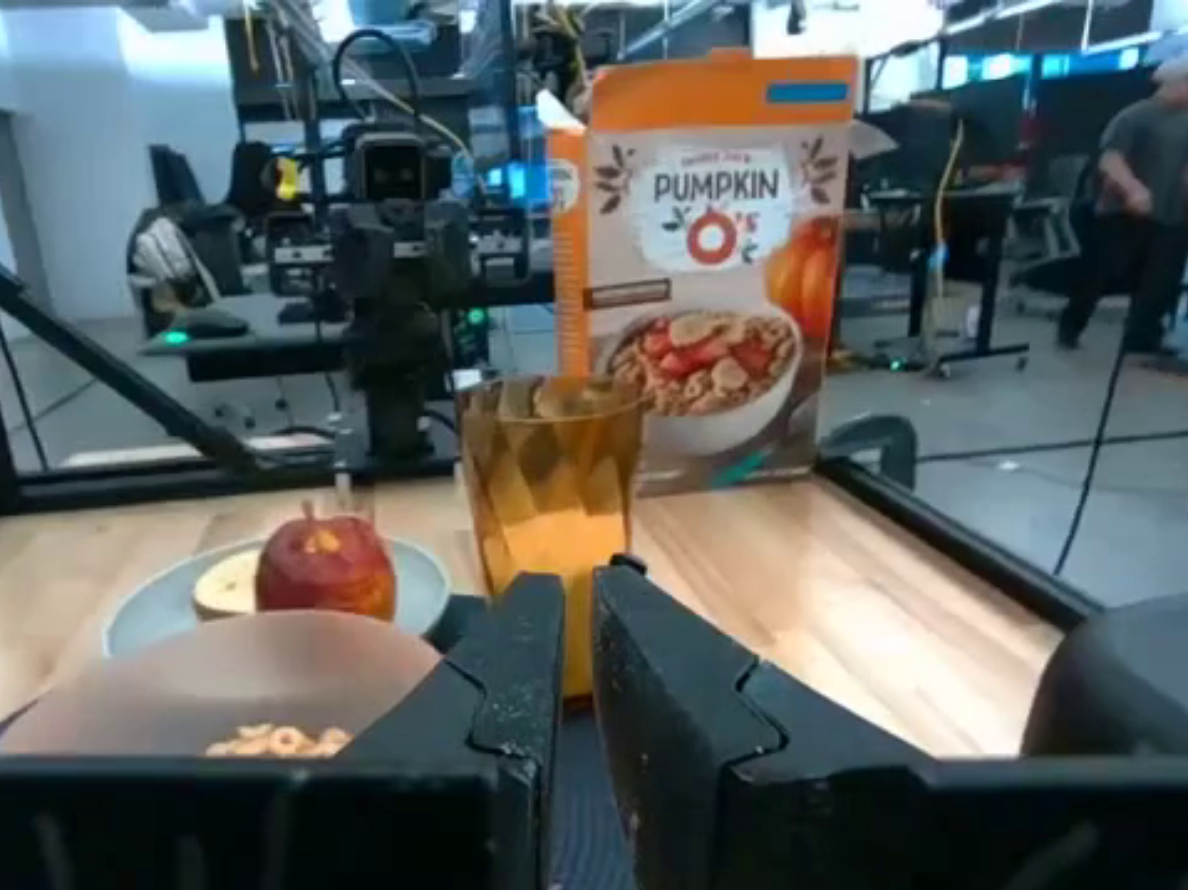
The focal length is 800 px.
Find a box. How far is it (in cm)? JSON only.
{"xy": [698, 177], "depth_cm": 59.2}
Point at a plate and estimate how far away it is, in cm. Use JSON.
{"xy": [152, 616], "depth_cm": 46.3}
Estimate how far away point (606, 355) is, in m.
0.63
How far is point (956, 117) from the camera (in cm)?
407.9
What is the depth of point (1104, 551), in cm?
238.7
